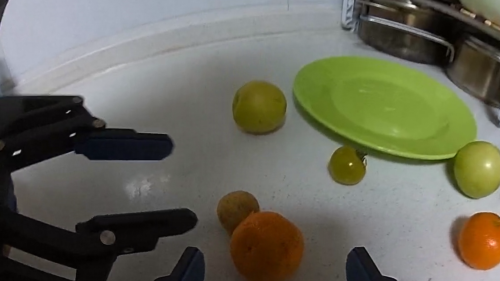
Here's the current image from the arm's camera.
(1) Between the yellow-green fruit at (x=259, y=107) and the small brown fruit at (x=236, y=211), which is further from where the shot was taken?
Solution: The yellow-green fruit.
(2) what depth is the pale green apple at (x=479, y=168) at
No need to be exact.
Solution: 17 centimeters.
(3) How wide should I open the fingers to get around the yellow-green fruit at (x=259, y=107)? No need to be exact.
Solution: 5 centimeters.
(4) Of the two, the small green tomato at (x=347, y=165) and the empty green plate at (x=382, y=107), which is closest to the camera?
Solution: The small green tomato.
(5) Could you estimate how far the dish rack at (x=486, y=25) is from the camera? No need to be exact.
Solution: 24 centimeters.
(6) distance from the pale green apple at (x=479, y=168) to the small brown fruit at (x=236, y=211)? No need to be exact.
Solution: 19 centimeters.
